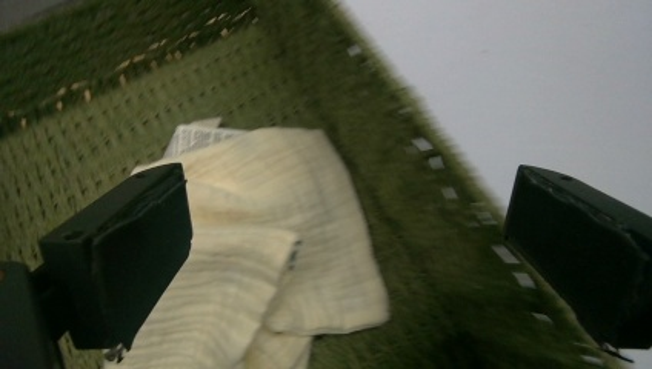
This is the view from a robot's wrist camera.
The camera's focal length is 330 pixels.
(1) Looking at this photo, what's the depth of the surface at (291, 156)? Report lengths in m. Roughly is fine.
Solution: Looks like 0.23 metres.
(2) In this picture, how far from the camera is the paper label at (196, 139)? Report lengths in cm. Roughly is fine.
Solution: Approximately 24 centimetres.
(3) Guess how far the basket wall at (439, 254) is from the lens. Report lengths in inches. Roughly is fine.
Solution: 7 inches.
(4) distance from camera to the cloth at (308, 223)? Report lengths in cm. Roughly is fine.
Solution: About 23 centimetres.
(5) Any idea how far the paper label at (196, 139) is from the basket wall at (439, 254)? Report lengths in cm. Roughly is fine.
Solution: Somewhere around 18 centimetres.
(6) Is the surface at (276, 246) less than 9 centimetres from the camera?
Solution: No
